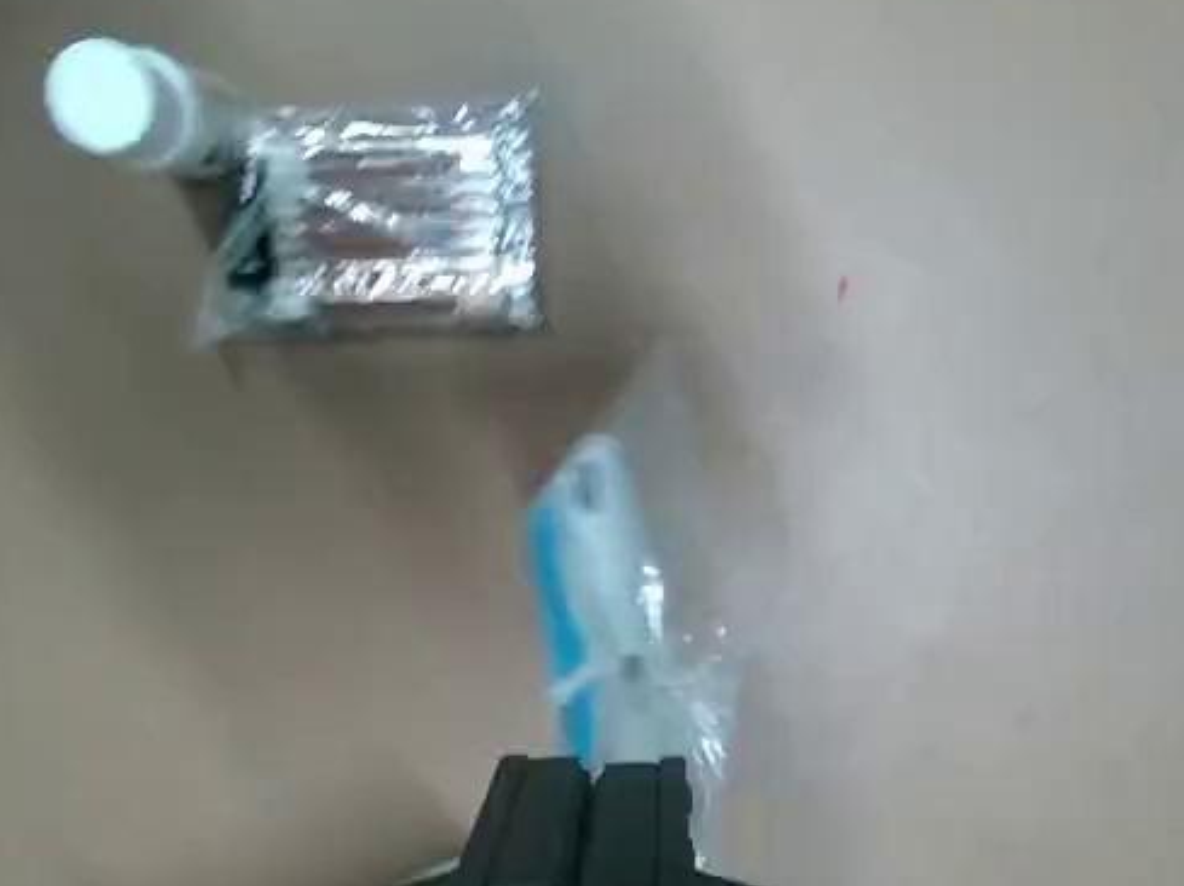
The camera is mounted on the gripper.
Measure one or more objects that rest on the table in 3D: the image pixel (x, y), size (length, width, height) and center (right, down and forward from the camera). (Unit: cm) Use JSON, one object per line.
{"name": "white bottle", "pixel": [141, 107], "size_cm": [3.0, 2.7, 5.9], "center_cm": [-12.4, -9.4, 28.7]}

